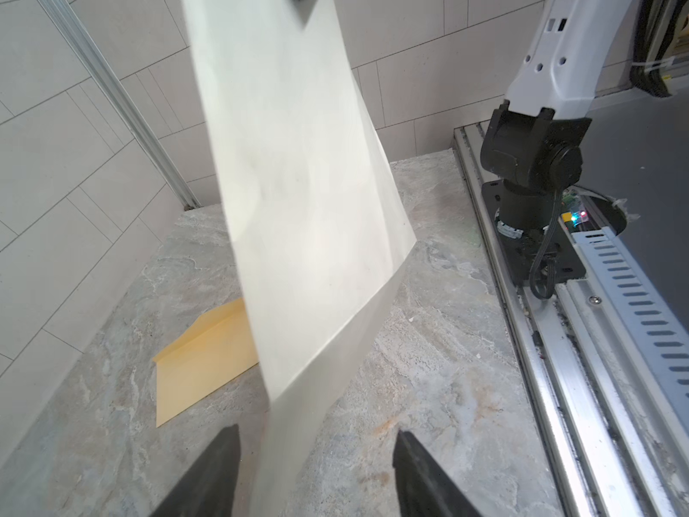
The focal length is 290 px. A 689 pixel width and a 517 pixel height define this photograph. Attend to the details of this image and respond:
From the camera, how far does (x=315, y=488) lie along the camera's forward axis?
27.4 centimetres

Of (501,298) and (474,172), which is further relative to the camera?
(474,172)

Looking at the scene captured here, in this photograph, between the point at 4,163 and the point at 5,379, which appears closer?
the point at 5,379

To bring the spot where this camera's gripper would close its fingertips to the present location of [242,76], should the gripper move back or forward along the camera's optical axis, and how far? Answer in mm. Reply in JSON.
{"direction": "back", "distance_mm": 27}

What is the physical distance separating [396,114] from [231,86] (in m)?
0.66

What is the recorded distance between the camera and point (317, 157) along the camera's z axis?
3.81 inches

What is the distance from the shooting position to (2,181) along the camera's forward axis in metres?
0.45

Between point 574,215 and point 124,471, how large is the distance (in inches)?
26.37

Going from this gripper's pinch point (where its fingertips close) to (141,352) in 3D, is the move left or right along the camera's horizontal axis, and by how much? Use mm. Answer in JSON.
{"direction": "left", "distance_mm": 344}

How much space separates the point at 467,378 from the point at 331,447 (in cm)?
15.9

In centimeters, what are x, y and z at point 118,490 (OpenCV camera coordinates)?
(-27.8, 26.6, 31.2)

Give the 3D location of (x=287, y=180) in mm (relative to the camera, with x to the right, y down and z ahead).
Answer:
(-16, -19, 77)

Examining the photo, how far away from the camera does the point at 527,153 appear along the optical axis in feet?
1.08

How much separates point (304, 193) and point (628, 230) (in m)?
0.46

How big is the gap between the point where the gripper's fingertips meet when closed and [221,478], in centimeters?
3.1

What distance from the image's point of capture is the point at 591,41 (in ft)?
0.94

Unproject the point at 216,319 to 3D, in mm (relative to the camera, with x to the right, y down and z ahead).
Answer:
(-219, 98, 465)

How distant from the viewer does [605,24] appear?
0.28 meters

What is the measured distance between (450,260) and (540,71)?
0.703ft

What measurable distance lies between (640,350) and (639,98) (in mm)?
472

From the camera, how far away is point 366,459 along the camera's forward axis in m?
0.28

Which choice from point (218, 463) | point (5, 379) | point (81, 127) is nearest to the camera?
point (218, 463)

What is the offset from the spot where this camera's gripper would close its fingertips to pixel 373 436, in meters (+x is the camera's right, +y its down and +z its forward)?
(0.039, 0.118, 0.206)

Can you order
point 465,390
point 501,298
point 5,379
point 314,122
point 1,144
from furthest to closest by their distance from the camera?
1. point 1,144
2. point 5,379
3. point 501,298
4. point 465,390
5. point 314,122

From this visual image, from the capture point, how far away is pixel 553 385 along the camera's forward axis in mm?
297

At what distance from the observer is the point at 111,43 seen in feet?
1.93

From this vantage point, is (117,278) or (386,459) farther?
(117,278)
